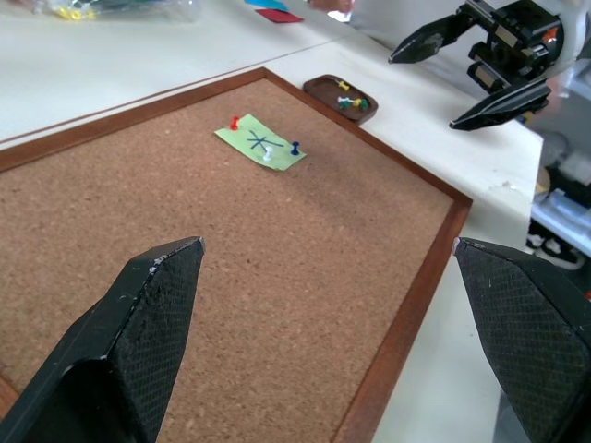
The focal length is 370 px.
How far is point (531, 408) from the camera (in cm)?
6.9
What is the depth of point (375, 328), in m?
0.24
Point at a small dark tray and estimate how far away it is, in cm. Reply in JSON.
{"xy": [314, 89], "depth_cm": 45.2}
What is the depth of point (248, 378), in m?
0.20
